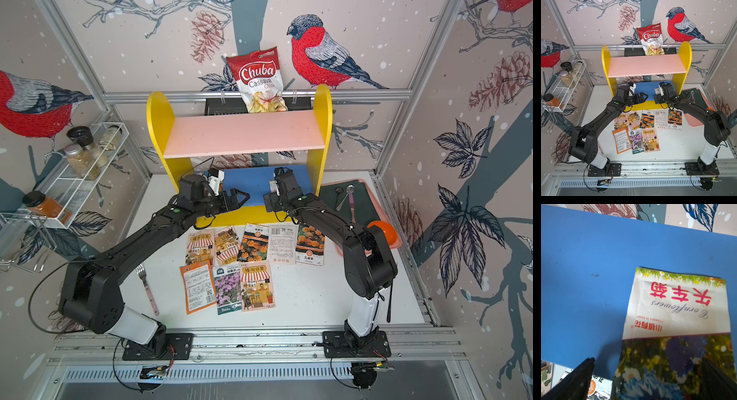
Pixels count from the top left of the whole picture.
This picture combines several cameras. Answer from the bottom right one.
TCP to the board at (x=573, y=288), side/vertical/depth components?
A: right 0.09 m; down 0.04 m; forward 0.06 m B: left 0.09 m; down 0.04 m; forward 0.06 m C: right 0.09 m; up 0.04 m; forward 0.06 m D: left 0.09 m; up 0.04 m; forward 0.06 m
D: left 0.09 m; up 0.04 m; forward 0.06 m
How far are you from the seed bag at (x=677, y=312)? Measure from the fingertips.
A: 0.03 m B: 0.05 m C: 0.10 m
B: 0.05 m
